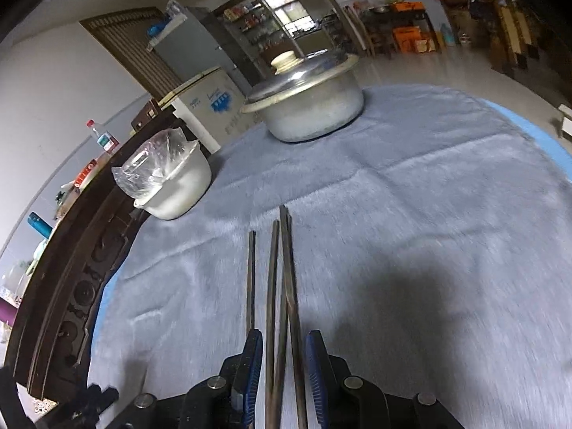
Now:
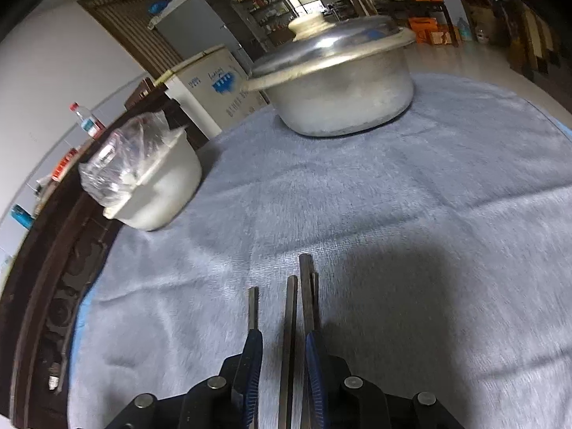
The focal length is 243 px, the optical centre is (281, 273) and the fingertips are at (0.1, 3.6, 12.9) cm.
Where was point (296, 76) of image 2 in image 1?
[275, 102]
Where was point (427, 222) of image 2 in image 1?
[357, 178]
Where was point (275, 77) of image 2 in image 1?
[263, 102]
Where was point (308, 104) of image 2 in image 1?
[286, 119]
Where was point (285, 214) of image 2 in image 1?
[272, 189]
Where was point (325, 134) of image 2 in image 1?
[300, 139]
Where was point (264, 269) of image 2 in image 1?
[259, 220]
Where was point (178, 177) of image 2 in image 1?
[195, 175]
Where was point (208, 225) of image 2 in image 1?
[220, 205]
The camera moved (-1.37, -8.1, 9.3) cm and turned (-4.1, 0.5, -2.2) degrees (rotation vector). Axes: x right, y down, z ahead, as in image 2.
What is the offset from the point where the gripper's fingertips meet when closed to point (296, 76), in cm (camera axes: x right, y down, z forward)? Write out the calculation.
Match in image 1: (275, 102)
Lens distortion: too large to triangulate
Depth by eye ≈ 15.4 cm
Right of the camera ≈ 1.2 cm
Down from the camera ≈ -16.6 cm
From the fingertips = (right, down, depth) - fingertips = (1.2, -16.6, 15.4) - (0.1, 3.6, 12.9) = (1.1, -20.2, 2.5) cm
Is that point where the fingertips would close? no
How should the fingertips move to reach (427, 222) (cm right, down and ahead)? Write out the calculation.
Match in image 1: (357, 178)
Lens distortion: too large to triangulate
Depth by eye ≈ 13.7 cm
Right of the camera ≈ 9.7 cm
Down from the camera ≈ -3.4 cm
From the fingertips = (right, down, depth) - fingertips = (9.7, -3.4, 13.7) - (0.1, 3.6, 12.9) = (9.6, -7.0, 0.8) cm
Is that point where the fingertips would close? no
